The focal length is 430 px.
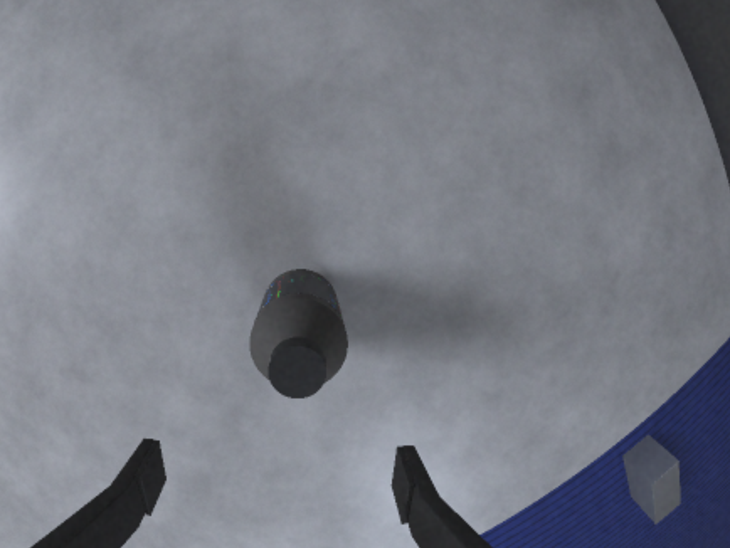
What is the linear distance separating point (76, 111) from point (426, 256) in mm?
311

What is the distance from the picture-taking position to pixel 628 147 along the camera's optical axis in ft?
1.13

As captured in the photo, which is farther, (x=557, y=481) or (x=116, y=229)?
(x=557, y=481)

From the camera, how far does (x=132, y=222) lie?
0.30 m

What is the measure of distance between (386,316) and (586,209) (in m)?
0.21

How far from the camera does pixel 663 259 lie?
37.3 cm

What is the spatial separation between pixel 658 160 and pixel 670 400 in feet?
5.79

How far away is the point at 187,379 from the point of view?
33.3 cm

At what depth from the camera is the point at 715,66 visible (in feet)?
1.06

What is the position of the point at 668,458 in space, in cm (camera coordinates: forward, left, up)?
(139.1, -132.1, -74.9)

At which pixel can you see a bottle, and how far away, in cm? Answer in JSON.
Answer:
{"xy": [298, 333], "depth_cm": 22.5}

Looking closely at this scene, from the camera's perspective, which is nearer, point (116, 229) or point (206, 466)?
point (116, 229)

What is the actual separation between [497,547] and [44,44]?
6.982ft

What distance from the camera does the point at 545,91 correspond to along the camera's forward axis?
0.32 metres

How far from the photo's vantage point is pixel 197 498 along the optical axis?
0.36m

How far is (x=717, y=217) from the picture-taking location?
0.38 metres

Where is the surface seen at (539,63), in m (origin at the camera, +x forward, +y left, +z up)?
(0.317, -0.153, 0.180)
